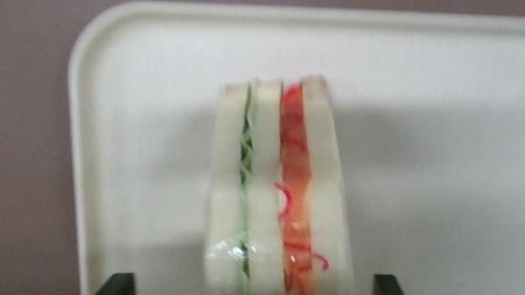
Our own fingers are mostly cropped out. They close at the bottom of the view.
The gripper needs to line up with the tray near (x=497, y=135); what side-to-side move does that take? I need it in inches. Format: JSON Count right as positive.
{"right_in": 4.5}
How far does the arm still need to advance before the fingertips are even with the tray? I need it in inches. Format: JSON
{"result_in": 2.5}
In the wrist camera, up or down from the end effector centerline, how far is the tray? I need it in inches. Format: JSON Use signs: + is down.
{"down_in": -1.8}
